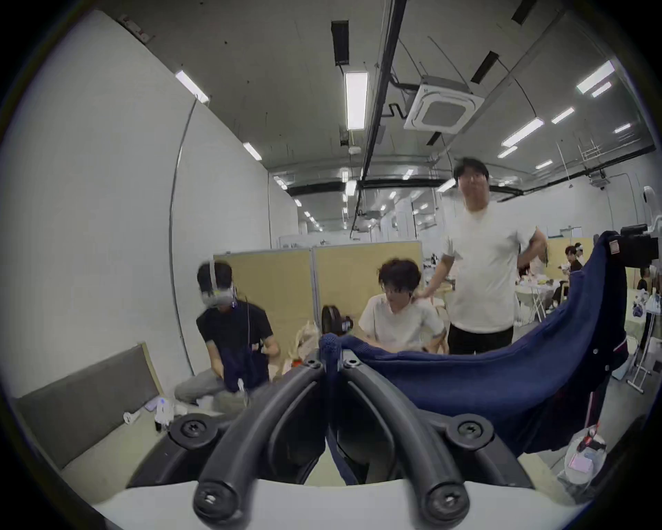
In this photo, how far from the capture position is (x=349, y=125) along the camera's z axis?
2645 mm

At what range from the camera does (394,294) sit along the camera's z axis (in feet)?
3.495

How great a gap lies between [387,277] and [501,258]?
63.9 cm

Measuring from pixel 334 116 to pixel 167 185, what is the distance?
4.955 m

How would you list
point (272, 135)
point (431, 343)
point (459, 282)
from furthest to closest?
1. point (272, 135)
2. point (431, 343)
3. point (459, 282)

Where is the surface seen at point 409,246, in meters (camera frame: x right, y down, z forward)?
(0.692, -0.171, 1.649)

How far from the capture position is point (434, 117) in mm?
2100

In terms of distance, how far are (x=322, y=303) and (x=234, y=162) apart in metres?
2.161

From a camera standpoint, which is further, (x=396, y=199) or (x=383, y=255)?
(x=396, y=199)

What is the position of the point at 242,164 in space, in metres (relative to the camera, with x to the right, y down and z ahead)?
(-1.292, -1.483, 2.436)

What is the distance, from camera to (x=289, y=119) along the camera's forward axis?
435.2 centimetres

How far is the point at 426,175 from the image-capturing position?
6.062 meters

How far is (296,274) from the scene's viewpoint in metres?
1.763

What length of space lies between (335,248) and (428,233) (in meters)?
6.112

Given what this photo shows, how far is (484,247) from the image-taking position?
78.9cm

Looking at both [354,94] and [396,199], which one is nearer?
[354,94]

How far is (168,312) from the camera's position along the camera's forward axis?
1.122 metres

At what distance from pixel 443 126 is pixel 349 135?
369.9cm

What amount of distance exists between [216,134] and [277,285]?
6.323 feet

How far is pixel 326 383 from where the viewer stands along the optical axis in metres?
0.086

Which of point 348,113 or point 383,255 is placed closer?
point 383,255

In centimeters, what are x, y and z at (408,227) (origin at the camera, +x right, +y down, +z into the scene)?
(276.2, -139.8, 661.6)

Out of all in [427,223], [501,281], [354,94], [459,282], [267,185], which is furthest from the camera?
[427,223]
